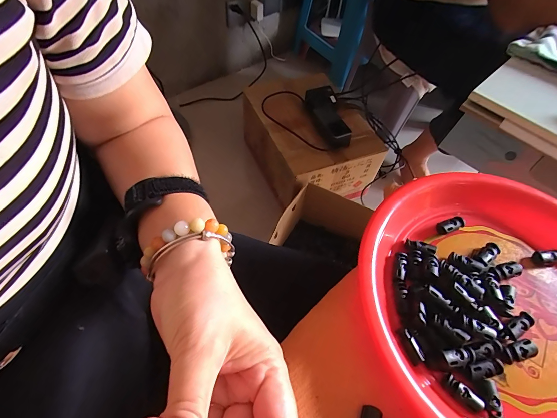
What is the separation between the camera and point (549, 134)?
39.3cm

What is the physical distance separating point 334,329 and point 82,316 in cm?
20.2

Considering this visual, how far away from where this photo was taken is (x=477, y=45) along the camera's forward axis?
75.7 cm

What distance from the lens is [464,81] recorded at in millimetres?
919

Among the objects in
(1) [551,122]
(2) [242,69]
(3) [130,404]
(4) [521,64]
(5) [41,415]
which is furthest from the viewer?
(2) [242,69]

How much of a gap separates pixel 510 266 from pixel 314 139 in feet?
1.898

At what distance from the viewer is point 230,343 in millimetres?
164

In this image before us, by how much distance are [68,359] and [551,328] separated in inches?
15.68

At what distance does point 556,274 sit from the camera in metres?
0.288

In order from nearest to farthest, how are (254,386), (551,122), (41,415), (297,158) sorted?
1. (254,386)
2. (41,415)
3. (551,122)
4. (297,158)

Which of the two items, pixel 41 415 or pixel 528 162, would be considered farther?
pixel 528 162

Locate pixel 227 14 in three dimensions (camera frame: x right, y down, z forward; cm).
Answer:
(-18.4, -70.1, 108.7)

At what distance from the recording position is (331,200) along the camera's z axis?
748 mm

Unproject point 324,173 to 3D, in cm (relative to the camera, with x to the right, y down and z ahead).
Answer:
(11.6, -9.0, 76.1)

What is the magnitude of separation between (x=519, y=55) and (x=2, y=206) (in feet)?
2.241

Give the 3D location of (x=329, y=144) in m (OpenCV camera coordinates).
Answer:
(0.131, -0.165, 0.774)

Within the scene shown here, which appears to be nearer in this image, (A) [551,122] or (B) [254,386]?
(B) [254,386]

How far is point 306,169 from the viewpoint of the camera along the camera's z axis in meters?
0.733

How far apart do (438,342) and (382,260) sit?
76mm

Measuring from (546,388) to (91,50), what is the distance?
40.4 cm

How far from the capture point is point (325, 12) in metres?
1.229

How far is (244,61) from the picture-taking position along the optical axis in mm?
1251

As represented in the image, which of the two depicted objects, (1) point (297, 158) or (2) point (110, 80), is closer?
(2) point (110, 80)
